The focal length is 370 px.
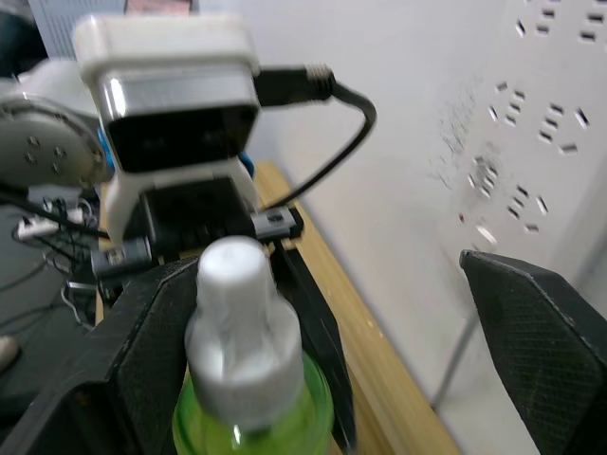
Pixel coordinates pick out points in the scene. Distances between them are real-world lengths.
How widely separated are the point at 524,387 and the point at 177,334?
0.235ft

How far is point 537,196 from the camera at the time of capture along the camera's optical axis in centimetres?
19.0

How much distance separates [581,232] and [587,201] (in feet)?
0.049

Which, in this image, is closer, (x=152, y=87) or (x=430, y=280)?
(x=152, y=87)

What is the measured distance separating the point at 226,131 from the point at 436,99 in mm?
227

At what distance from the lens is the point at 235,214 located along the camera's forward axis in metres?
0.148

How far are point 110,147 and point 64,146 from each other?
0.126 metres

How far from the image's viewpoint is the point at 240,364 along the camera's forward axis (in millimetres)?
82

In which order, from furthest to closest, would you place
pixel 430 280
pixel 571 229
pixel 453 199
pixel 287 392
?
1. pixel 430 280
2. pixel 453 199
3. pixel 571 229
4. pixel 287 392

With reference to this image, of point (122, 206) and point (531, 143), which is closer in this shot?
point (122, 206)

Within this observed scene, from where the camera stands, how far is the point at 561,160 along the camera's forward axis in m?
0.176

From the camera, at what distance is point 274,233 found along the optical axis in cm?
15.3

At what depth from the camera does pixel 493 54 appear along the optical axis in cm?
20.6

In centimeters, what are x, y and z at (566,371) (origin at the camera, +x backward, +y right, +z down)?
(-6.4, 4.5, 2.5)

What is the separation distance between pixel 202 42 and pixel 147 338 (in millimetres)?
79

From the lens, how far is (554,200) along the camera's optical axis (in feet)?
0.595

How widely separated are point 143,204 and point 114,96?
55 millimetres

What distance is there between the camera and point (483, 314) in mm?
95

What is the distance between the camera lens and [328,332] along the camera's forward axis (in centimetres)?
13.4

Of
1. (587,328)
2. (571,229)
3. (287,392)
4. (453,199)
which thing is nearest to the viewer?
(587,328)

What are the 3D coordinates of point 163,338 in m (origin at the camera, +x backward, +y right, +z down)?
(-0.071, -0.027, 0.021)

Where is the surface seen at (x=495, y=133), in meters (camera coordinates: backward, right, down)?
(-0.211, 0.109, -0.053)

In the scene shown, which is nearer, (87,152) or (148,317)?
(148,317)
